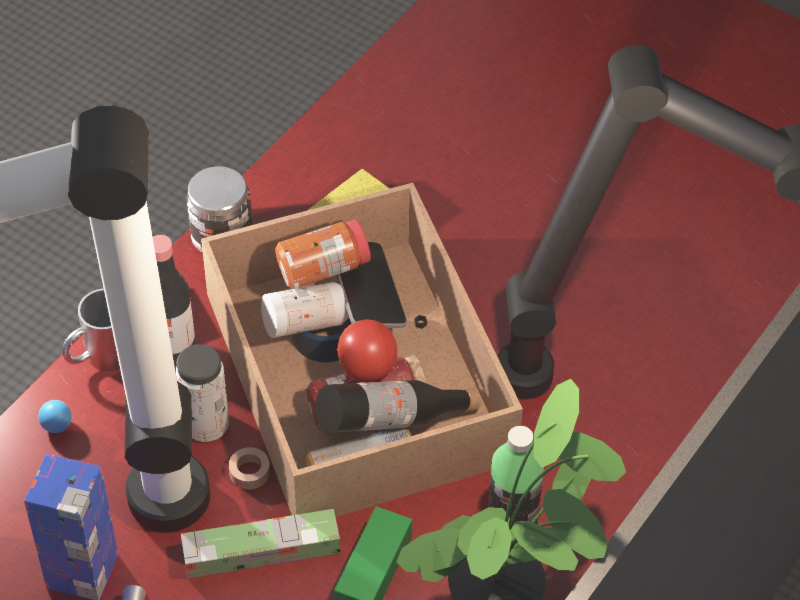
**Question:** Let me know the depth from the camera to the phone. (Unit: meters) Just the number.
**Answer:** 2.7

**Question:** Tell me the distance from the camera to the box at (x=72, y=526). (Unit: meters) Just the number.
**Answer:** 2.4

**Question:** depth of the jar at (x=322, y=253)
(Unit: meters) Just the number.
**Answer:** 2.6

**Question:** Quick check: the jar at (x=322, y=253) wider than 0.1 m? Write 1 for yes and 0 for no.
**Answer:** 0

